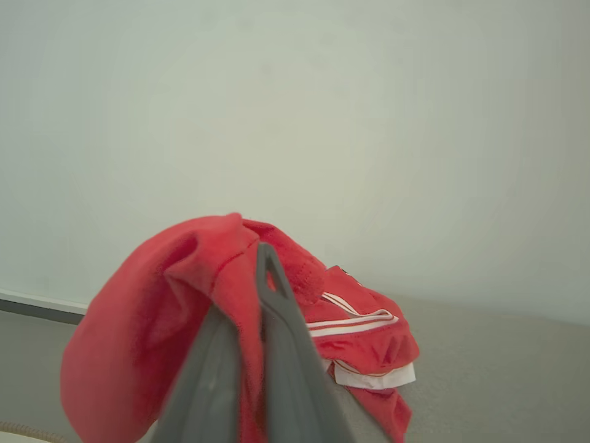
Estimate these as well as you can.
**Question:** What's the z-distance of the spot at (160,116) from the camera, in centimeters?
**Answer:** It's about 55.3 cm away.

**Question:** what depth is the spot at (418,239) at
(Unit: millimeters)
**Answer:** The camera is 674 mm from the spot at (418,239).

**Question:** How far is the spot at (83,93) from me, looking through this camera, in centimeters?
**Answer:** It's roughly 52.9 cm from the lens.

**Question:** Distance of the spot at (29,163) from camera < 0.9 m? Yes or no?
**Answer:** yes

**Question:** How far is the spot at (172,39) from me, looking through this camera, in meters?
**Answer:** Looks like 0.512 m.

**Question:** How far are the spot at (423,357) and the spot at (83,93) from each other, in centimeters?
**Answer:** ~71.9 cm

